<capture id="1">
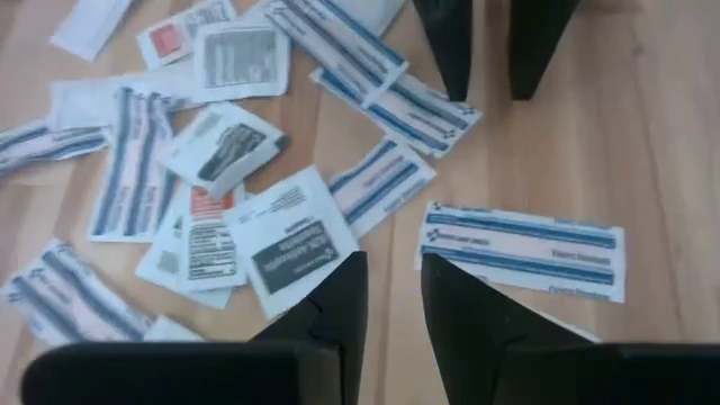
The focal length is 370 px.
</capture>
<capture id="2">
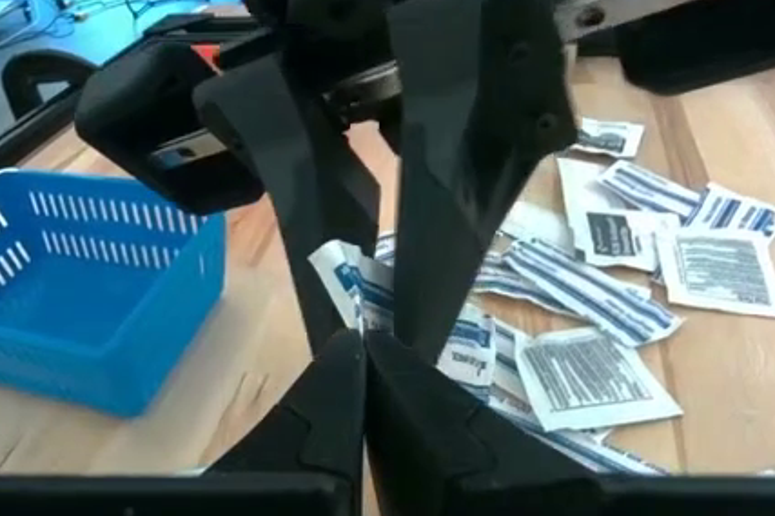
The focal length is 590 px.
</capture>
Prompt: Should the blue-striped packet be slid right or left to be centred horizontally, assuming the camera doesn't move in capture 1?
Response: Left.

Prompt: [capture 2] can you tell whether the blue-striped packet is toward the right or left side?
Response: Right.

